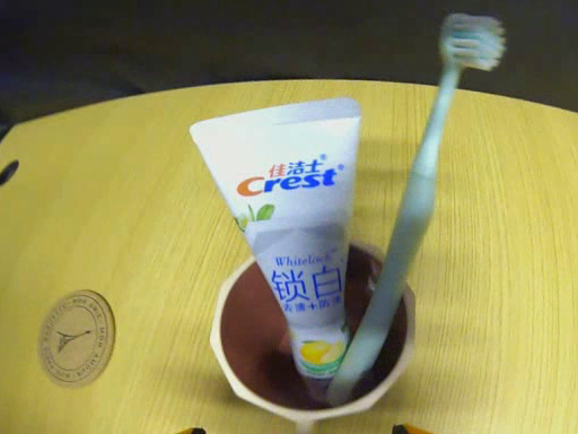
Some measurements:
Q1. camera to the wooden desktop located at (561, 330) longer than camera to the round brown coaster located at (77, 338)?
A1. no

Q2. How far is the surface at (228, 0) from me, looking through this camera?
A2. 26 cm

Q3. I'd like the distance from the camera to the surface at (528, 70).
A3. 26 cm

